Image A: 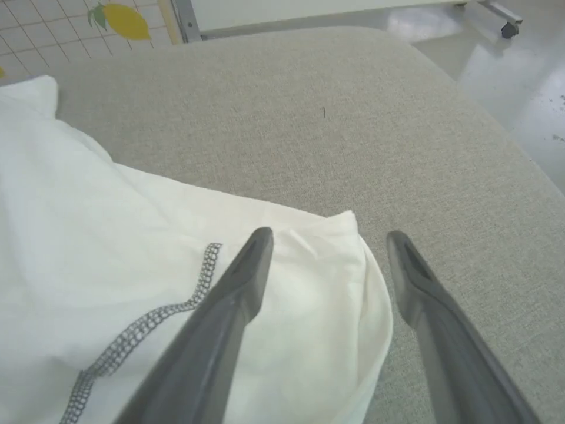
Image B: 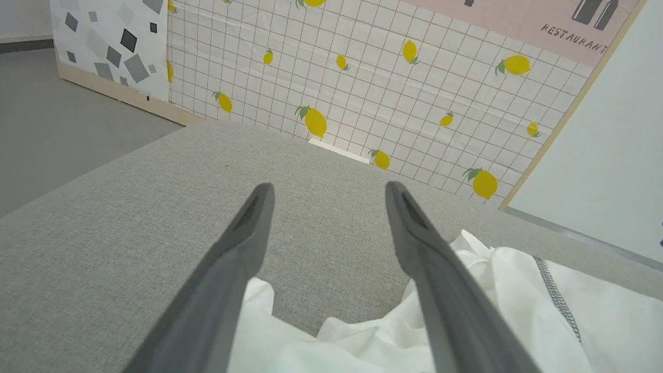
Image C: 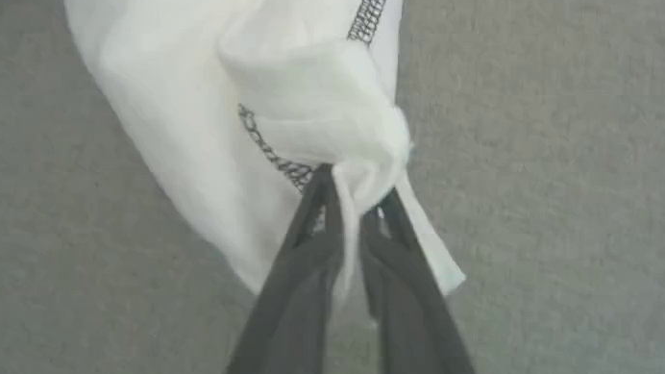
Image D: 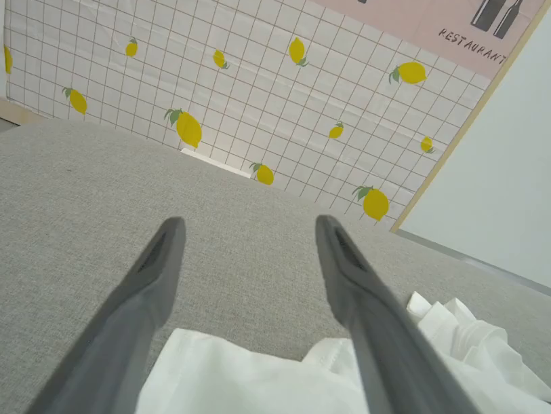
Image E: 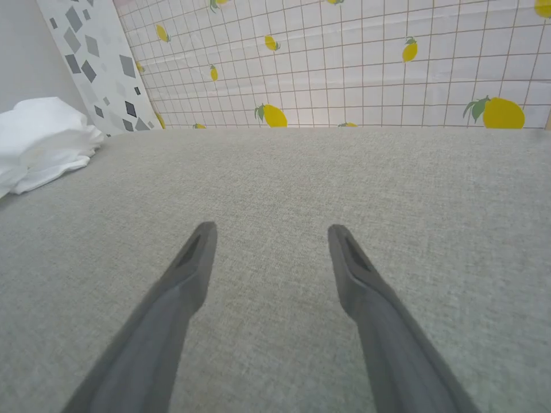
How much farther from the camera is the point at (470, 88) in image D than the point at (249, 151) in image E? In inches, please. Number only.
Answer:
22.2
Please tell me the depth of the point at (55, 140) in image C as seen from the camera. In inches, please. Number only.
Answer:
7.0
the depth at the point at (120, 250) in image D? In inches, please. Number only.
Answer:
10.1
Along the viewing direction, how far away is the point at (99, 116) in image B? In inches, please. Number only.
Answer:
38.2
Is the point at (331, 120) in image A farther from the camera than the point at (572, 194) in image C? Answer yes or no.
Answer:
yes
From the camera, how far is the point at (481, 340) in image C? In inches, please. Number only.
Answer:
6.4
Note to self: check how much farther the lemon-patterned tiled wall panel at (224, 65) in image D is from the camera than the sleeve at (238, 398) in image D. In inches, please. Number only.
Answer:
26.2
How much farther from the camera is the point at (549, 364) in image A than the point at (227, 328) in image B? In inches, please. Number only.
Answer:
3.2
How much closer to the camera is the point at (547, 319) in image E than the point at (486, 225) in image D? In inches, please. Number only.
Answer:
43.4
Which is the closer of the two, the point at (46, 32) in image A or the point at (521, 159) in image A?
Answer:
point at (521, 159) in image A
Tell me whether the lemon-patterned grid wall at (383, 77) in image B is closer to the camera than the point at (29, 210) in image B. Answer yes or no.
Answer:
no
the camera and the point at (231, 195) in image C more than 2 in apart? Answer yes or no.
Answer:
yes
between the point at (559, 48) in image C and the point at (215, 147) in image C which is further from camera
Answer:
point at (559, 48) in image C
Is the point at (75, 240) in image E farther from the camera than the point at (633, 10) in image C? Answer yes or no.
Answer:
yes
